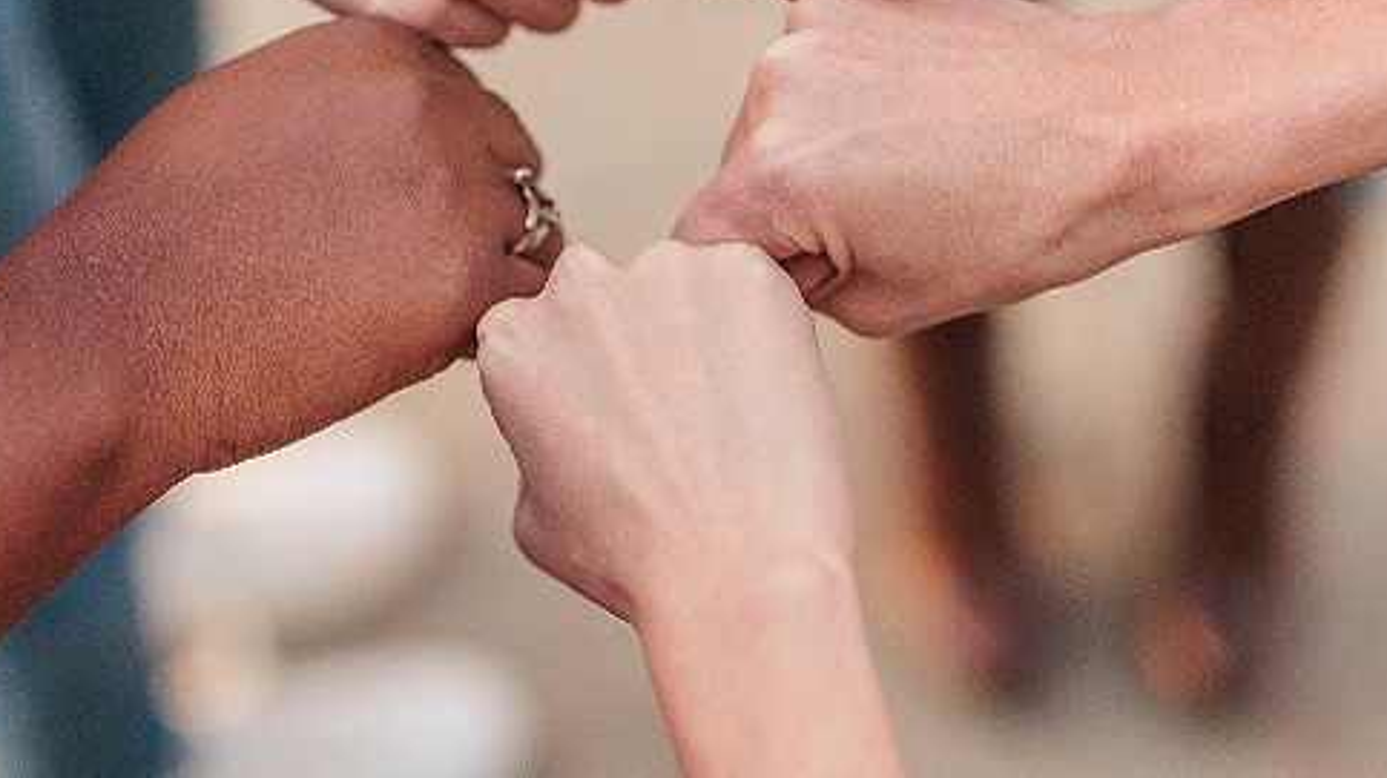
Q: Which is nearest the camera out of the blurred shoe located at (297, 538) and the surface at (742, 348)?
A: Looks like the surface at (742, 348).
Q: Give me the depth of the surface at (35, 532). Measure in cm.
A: It's roughly 131.2 centimeters from the lens.
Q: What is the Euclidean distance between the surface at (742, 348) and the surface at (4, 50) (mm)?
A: It comes to 448 millimeters.
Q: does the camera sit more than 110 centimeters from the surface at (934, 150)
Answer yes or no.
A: Yes
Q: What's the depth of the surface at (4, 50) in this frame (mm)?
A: About 1616 millimeters.
